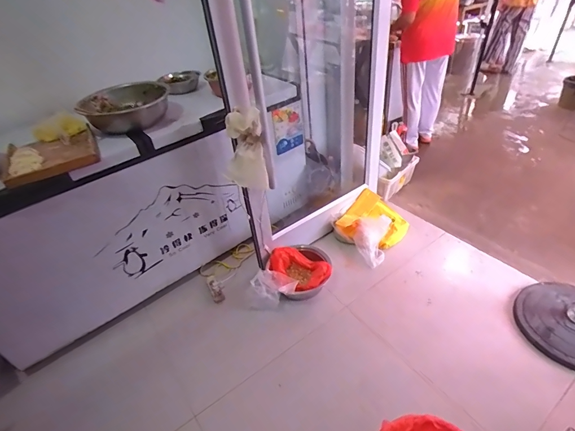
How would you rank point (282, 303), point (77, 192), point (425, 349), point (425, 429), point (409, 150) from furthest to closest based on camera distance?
point (409, 150) → point (282, 303) → point (425, 349) → point (77, 192) → point (425, 429)

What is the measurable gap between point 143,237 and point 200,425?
848 mm

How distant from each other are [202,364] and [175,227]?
66.2cm

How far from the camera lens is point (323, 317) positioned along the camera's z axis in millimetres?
1605

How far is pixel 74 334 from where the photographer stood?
157.2cm

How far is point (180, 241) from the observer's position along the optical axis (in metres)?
1.734

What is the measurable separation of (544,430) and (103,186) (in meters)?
1.828

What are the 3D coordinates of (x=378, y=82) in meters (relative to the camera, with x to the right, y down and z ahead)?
(0.470, -0.683, 1.738)

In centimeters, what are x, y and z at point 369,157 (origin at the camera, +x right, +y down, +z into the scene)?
(48.3, -34.4, 199.4)

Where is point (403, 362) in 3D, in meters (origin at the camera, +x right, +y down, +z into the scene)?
(0.506, 0.639, 1.471)

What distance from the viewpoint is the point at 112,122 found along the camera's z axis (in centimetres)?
138.7

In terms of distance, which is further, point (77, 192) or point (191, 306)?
point (191, 306)

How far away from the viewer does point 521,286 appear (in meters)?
1.634

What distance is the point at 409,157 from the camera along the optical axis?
2.254 m

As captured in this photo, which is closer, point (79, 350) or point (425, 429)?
point (425, 429)

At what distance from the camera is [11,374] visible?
4.928ft

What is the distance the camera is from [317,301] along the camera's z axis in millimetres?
1676

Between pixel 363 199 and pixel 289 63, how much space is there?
1291mm

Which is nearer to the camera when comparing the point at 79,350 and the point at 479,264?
the point at 79,350

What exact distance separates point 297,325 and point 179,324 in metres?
0.593

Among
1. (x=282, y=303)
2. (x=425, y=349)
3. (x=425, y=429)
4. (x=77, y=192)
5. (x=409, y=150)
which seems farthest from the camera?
(x=409, y=150)

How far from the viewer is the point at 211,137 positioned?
1.607 metres

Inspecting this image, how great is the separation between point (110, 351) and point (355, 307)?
1191mm
